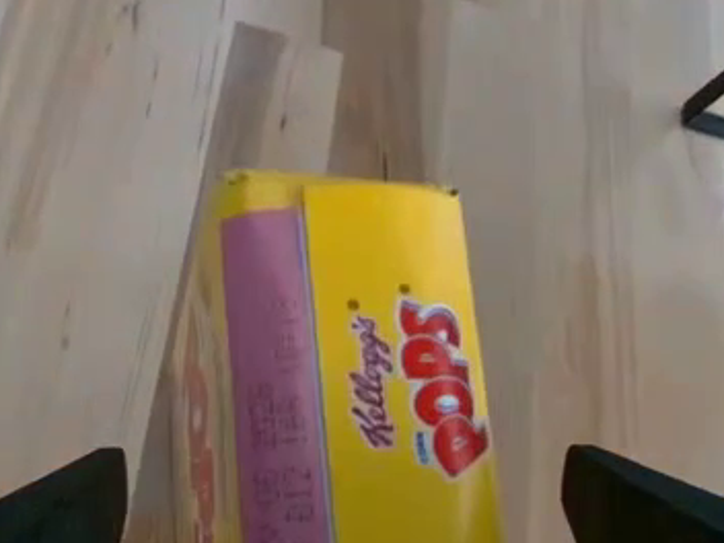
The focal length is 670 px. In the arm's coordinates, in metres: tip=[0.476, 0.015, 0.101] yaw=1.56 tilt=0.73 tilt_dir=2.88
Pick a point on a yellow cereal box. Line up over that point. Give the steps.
Yellow cereal box: pixel (352, 500)
Going straight down, the gripper lands at: (353, 471)
Gap right in the picture: about -0.007 m
Gap up in the picture: about -0.007 m
Picture right, in the arm's axes = (cos(yaw), sin(yaw)) = (cos(1.56), sin(1.56)) = (0.011, 1.000)
Picture up, in the arm's axes = (-sin(yaw), cos(yaw)) = (-1.000, 0.011)
Move = gap right * picture right + gap up * picture up = -0.007 * (0.011, 1.000) + (-0.007) * (-1.000, 0.011) = (0.007, -0.007) m
Target = tip + move = (0.476, 0.015) + (0.007, -0.007) = (0.483, 0.008) m
Length of the move = sqrt(0.007^2 + (-0.007)^2) = 0.010 m
Lined up before the move (within 0.02 m)? 0.010 < 0.02, so yes
